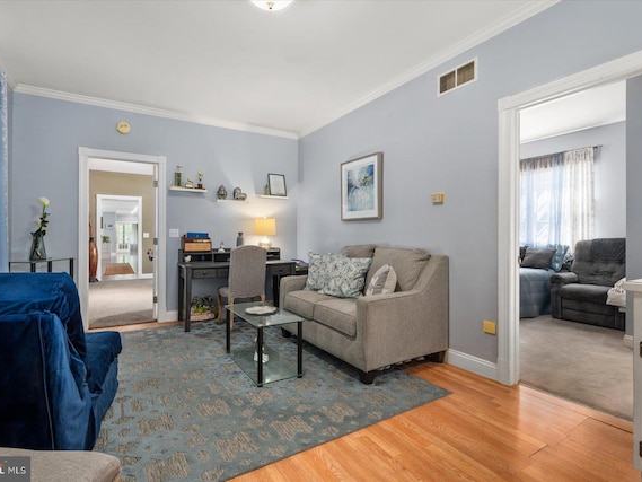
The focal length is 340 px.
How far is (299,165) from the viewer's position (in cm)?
531

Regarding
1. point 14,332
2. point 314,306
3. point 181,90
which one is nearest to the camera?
point 14,332

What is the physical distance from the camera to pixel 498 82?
102 inches

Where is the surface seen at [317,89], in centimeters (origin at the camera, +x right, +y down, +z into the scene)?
(-4, -166, 374)

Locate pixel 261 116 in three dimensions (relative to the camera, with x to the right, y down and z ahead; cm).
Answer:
(-81, -166, 455)

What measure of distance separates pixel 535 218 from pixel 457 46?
3915 mm

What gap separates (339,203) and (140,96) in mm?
2635

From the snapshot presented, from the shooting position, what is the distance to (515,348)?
2.55m

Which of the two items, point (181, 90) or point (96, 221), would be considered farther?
point (96, 221)

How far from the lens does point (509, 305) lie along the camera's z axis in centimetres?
254

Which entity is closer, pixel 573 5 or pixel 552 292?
pixel 573 5

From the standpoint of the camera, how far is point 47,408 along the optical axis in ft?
3.55

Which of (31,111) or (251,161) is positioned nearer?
(31,111)

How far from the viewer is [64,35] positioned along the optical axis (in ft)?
8.79

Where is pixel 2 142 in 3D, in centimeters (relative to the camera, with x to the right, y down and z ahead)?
(-287, -89, 301)

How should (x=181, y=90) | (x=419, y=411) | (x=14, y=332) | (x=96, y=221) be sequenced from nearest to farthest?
(x=14, y=332)
(x=419, y=411)
(x=181, y=90)
(x=96, y=221)

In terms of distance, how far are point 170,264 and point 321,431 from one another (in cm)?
319

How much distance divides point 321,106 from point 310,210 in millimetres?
1450

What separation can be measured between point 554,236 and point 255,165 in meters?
4.70

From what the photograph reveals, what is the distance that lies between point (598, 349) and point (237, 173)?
4.57 metres

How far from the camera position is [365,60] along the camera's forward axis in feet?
10.2

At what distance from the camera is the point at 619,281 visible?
4.01 metres

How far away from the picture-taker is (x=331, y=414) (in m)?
2.09
